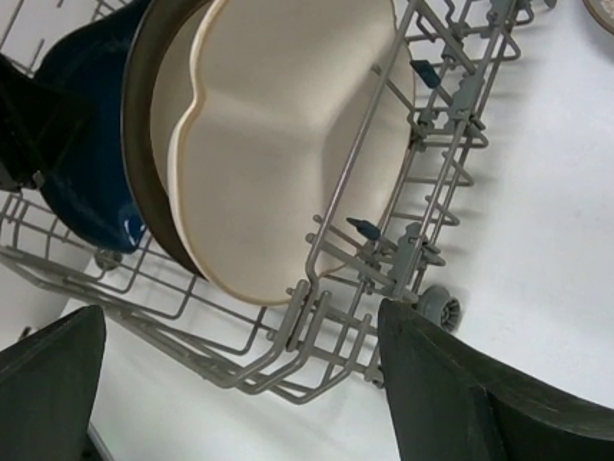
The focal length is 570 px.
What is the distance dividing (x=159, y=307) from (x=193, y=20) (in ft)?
1.17

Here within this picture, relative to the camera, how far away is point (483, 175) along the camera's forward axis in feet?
1.40

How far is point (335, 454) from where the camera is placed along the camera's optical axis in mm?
410

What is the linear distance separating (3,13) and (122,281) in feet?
1.15

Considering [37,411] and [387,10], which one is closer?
[37,411]

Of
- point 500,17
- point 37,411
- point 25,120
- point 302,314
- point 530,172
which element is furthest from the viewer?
point 530,172

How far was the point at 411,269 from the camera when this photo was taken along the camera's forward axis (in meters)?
0.34

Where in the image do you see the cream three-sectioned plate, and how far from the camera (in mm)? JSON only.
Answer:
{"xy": [286, 109], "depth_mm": 321}

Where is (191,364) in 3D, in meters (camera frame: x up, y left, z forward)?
(-0.075, 0.065, 0.313)

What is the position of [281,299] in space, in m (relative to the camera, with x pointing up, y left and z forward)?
(-0.044, 0.017, 0.358)

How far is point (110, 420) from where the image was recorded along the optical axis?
601 mm

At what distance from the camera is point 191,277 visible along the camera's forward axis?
1.870ft

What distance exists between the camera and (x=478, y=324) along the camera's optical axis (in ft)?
1.26

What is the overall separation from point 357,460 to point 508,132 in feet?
0.85

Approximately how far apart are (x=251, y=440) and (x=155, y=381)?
0.524ft

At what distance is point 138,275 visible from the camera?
2.091 feet

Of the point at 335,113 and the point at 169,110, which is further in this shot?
the point at 335,113

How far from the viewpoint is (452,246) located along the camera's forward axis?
1.370 ft
